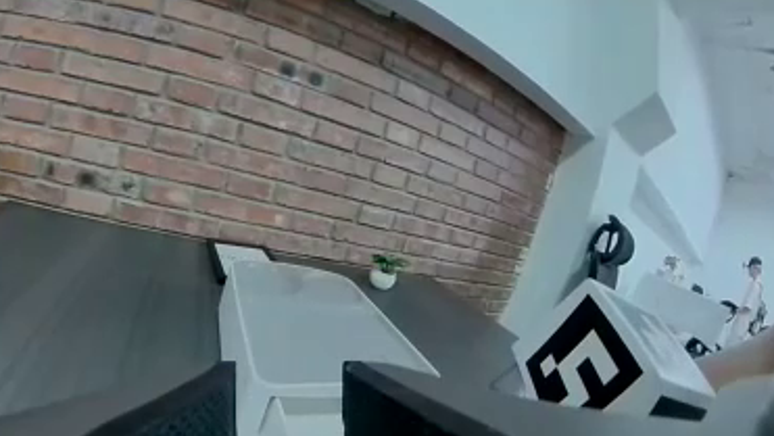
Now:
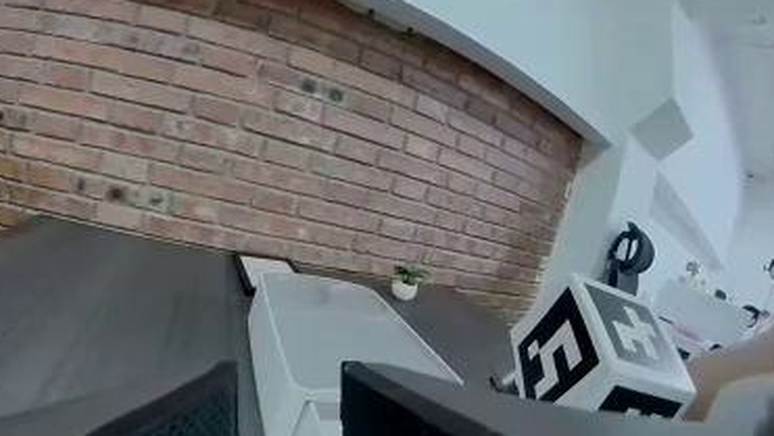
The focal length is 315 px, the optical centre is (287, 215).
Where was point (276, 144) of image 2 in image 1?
[252, 129]
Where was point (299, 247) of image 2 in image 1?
[275, 234]
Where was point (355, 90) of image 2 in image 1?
[335, 74]
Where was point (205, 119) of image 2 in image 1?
[179, 102]
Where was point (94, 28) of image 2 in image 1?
[66, 6]
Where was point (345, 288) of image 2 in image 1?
[320, 277]
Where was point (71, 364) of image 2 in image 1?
[32, 356]
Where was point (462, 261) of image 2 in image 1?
[441, 251]
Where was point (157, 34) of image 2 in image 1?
[131, 13]
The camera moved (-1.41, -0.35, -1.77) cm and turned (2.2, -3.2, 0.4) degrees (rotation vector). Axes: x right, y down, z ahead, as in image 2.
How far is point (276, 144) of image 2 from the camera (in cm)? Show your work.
In image 1: (252, 129)
Lens distortion: small
Without the rotation = (252, 129) rotated by (-2.2, 3.2, -0.4) degrees = (269, 142)
Disparity in x = 269 - 276 = -7 px, too small to triangulate
Estimated depth ≈ 72.5 cm
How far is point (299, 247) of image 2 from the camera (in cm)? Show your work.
In image 1: (275, 234)
Lens distortion: small
Without the rotation = (275, 234) rotated by (-2.2, 3.2, -0.4) degrees = (293, 246)
Disparity in x = 293 - 299 = -6 px, too small to triangulate
Estimated depth ≈ 79.3 cm
